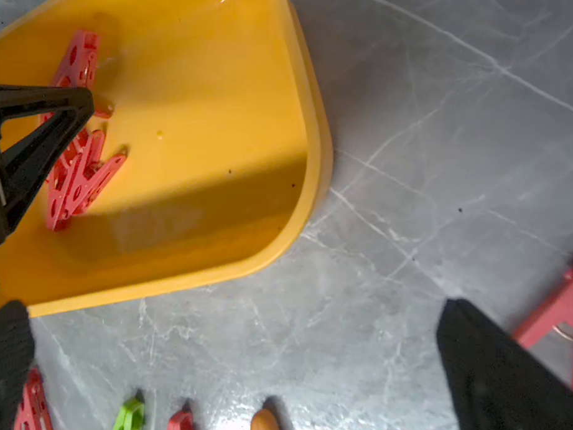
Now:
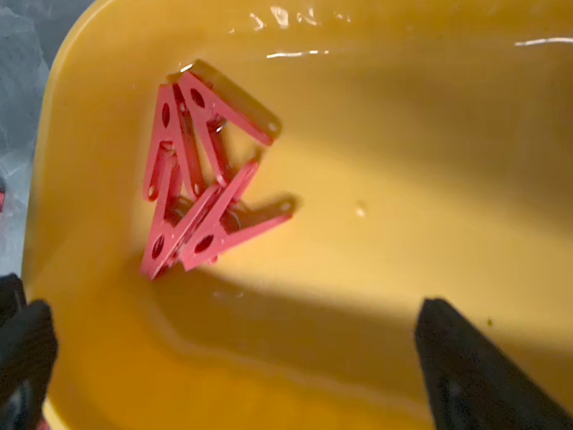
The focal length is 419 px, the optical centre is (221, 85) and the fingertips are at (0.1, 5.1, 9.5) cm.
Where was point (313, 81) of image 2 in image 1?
[126, 69]
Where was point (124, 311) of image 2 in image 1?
[38, 254]
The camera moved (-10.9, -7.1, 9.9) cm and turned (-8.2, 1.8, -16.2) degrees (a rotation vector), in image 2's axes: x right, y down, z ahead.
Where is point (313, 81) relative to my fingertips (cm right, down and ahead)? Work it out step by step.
In image 1: (126, 69)
Lens distortion: small
With the camera's turn undone = (126, 69) rotated by (8.2, -1.8, 16.2) degrees = (127, -20)
Shift in x = 127 − 313 = -186 px
Pixels from centre = 127 − 221 = -94 px
Depth = (focal length × move right − pixels from centre × move ahead) ÷ shift = (419 × (-10.9) − (-94) × 9.9) ÷ (-186) = (-4567.1 − (-930.6)) ÷ (-186) = -3636.5 ÷ (-186) = 19.6 cm
Right of the camera = (x − centre x) × depth ÷ focal length = (313 − 221) × 19.6 ÷ 419 = 4.3 cm
Down from the camera = (y − centre y) × depth ÷ focal length = (81 − 85) × 19.6 ÷ 419 = -0.2 cm
From the fingertips = (right, down, depth) − fingertips = (4.3, -0.2, 19.6) − (0.1, 5.1, 9.5) = (4.2, -5.3, 10.1) cm
Is that point where the fingertips would close? no
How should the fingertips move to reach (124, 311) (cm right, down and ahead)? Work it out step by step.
In image 1: (38, 254)
Lens distortion: small
With the camera's turn undone = (38, 254) rotated by (8.2, -1.8, 16.2) degrees = (-2, 133)
Shift in y = 133 − 311 = -178 px
Pixels from centre = 133 − 85 = 48 px
Depth = (focal length × move down − pixels from centre × move ahead) ÷ shift = (419 × (-7.1) − 48 × 9.9) ÷ (-178) = (-2974.9 − 475.2) ÷ (-178) = -3450.1 ÷ (-178) = 19.4 cm
Right of the camera ≈ -4.5 cm
Down from the camera ≈ 9.8 cm
From the fingertips = (right, down, depth) − fingertips = (-4.5, 9.8, 19.4) − (0.1, 5.1, 9.5) = (-4.6, 4.7, 9.9) cm
Is that point where the fingertips would close? no
